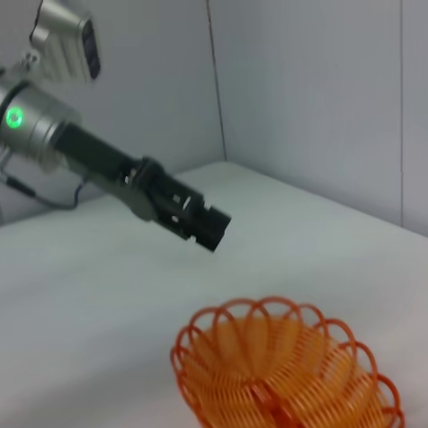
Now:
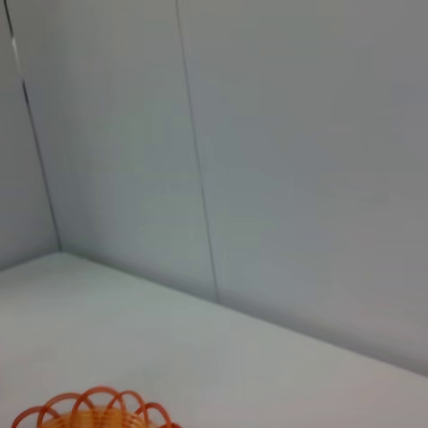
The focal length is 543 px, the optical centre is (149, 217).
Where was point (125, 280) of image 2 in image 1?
[296, 194]
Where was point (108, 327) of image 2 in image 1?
[278, 241]
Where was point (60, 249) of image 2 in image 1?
[225, 158]
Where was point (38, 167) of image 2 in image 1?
[210, 73]
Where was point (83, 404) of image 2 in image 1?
[257, 311]
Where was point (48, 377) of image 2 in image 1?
[218, 281]
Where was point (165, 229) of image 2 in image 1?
[348, 143]
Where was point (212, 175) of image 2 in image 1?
[416, 83]
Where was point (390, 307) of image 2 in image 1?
out of view
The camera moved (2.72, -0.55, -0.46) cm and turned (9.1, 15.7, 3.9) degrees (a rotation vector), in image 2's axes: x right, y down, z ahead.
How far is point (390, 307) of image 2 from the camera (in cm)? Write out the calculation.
Match in image 1: out of view, so can't triangulate
Depth ≈ 48.5 cm
